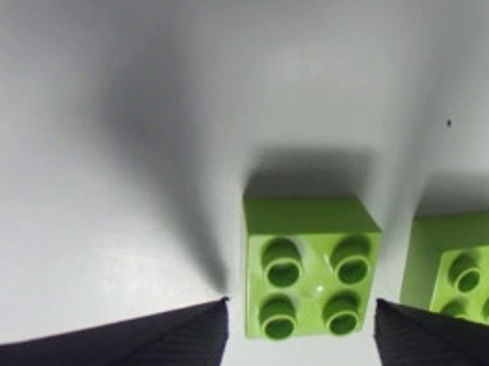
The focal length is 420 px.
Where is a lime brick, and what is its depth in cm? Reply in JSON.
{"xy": [309, 266], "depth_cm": 9.5}
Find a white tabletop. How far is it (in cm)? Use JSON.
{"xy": [10, 73], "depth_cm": 8.0}
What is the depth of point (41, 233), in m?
0.099
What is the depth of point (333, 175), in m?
0.110
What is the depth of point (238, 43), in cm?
9.1
